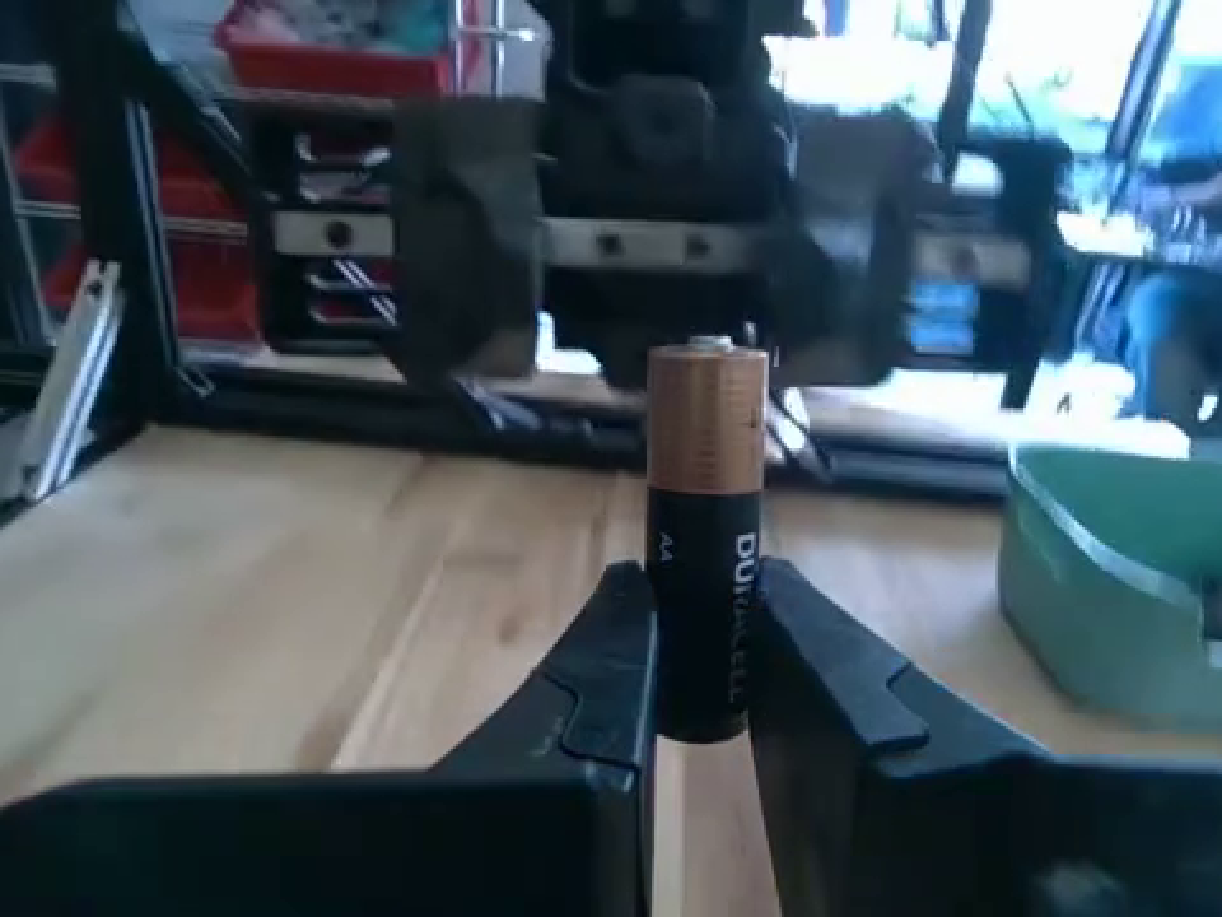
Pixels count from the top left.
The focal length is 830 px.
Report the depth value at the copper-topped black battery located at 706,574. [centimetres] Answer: Roughly 10.0 cm.
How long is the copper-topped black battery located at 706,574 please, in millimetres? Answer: I make the copper-topped black battery located at 706,574 about 49 mm.
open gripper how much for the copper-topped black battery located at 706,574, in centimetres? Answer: Close to 1.3 cm.
